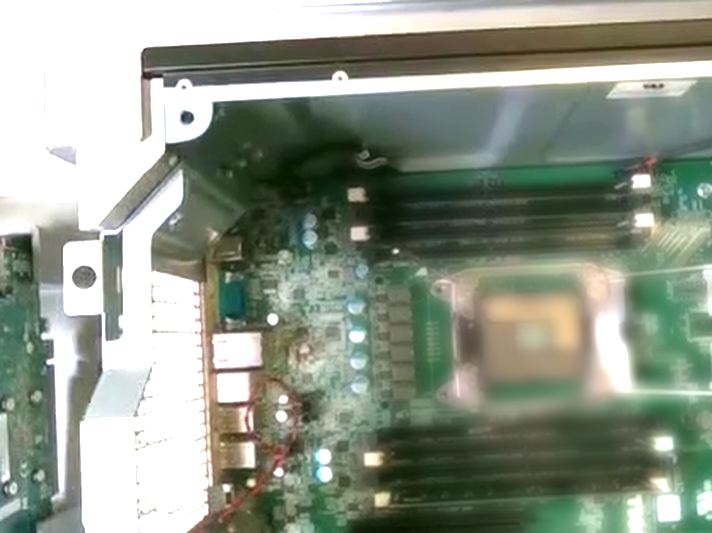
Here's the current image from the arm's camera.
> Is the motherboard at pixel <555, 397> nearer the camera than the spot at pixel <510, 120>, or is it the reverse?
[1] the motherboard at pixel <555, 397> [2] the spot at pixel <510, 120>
2
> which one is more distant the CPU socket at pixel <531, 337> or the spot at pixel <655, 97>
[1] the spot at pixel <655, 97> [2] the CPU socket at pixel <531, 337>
2
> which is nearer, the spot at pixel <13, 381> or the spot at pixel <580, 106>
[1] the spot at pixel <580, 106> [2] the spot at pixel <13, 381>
1
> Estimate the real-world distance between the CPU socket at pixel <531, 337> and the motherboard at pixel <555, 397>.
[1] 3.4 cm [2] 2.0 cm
1
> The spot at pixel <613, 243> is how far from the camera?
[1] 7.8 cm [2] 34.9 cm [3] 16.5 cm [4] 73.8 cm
2
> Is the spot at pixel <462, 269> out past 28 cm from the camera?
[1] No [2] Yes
2
